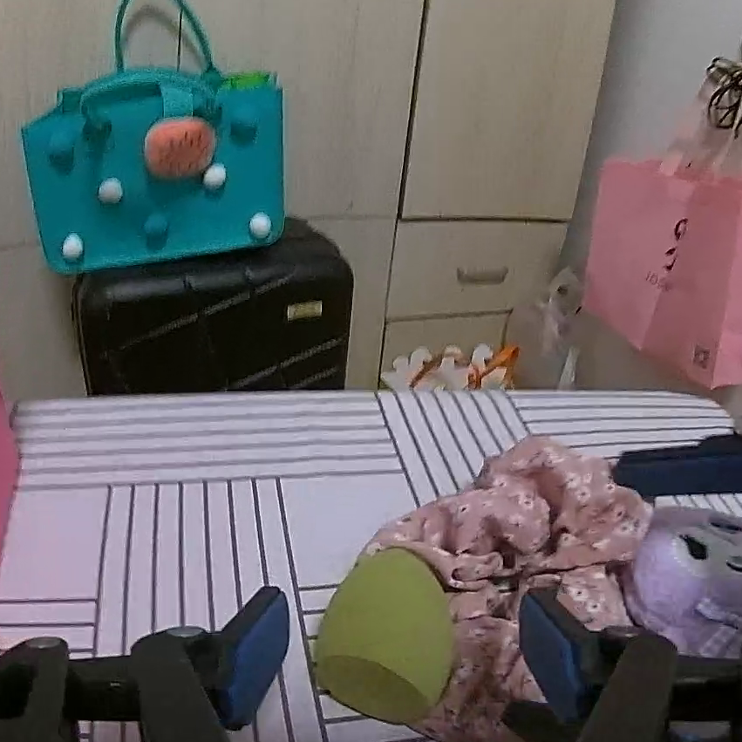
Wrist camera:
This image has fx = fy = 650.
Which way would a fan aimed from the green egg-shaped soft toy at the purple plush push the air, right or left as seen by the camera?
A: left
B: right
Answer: B
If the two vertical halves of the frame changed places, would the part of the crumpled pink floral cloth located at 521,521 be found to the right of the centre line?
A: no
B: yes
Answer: A
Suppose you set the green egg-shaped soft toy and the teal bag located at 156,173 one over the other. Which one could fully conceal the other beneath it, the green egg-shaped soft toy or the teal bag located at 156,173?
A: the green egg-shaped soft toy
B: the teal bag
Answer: B
